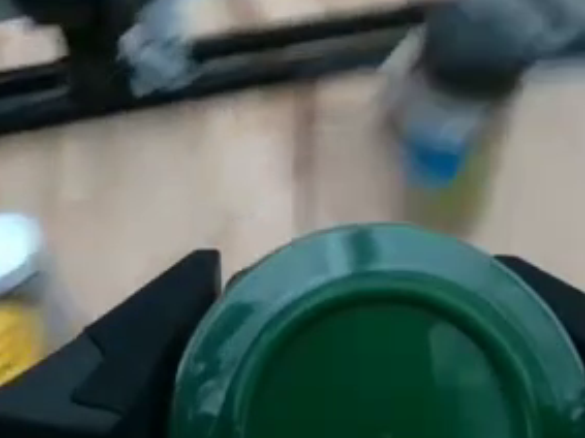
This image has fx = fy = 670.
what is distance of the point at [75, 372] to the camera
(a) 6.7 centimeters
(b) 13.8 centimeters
a

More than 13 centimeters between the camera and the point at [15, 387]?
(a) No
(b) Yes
a

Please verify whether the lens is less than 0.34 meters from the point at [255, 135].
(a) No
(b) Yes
a

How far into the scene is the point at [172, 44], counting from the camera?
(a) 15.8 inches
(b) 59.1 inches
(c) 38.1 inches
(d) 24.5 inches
d

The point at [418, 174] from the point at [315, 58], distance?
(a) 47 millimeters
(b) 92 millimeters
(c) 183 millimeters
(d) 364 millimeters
d

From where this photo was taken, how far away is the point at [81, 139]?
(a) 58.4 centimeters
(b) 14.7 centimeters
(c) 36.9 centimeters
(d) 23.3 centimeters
a

